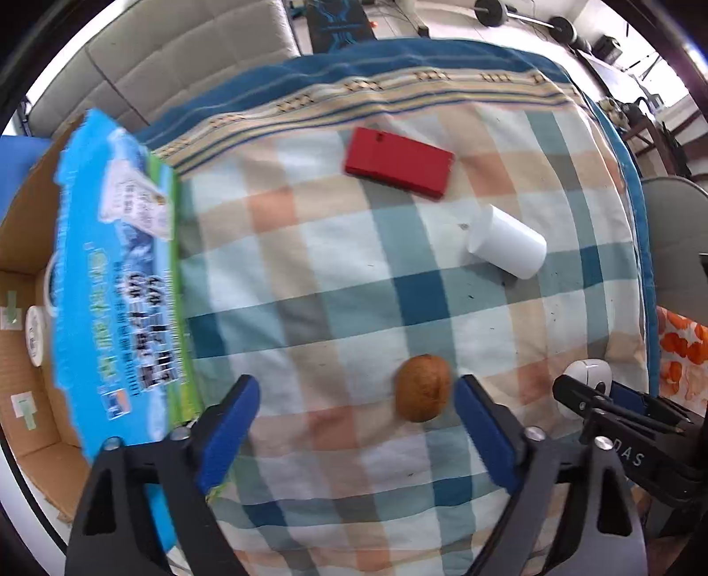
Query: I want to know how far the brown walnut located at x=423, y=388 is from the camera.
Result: Close to 14.1 centimeters.
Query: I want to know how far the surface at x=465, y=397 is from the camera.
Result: Close to 10.1 centimeters.
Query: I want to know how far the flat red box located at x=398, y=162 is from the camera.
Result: Close to 15.7 centimeters.
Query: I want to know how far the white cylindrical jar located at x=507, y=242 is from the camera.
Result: Close to 13.3 centimeters.
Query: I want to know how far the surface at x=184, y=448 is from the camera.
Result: Close to 6.0 centimeters.
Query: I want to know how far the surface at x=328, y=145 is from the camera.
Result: Close to 16.2 centimeters.
